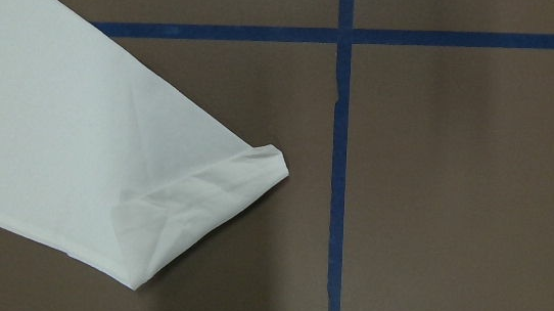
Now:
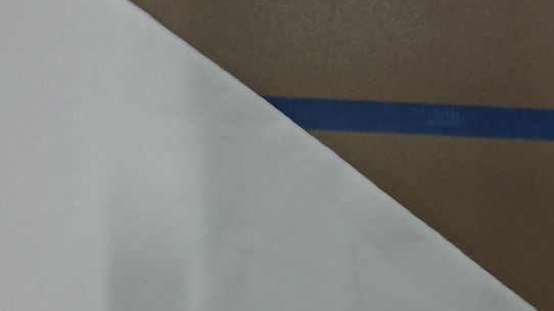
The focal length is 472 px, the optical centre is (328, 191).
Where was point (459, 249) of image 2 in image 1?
[174, 88]
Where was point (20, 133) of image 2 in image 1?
out of view
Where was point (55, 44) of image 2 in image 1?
out of view
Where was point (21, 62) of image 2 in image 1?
out of view
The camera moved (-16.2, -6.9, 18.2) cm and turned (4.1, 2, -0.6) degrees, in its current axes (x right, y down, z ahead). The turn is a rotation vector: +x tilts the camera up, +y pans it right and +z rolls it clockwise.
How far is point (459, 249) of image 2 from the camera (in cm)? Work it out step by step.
In image 1: (174, 88)
Lens distortion: small
With the camera's turn undone = (174, 88) rotated by (-4.1, -2, 0.6) degrees = (159, 120)
Disparity in x = 159 − 459 = -300 px
Pixels from centre = 159 − 328 = -169 px
Depth = (focal length × move right − pixels from centre × move ahead) ÷ disparity = (472 × (-16.2) − (-169) × 18.2) ÷ (-300) = (-7646.4 − (-3075.8)) ÷ (-300) = -4570.6 ÷ (-300) = 15.2 cm
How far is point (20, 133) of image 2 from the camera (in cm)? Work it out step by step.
In image 1: out of view, so can't triangulate
Depth ≈ 14.9 cm
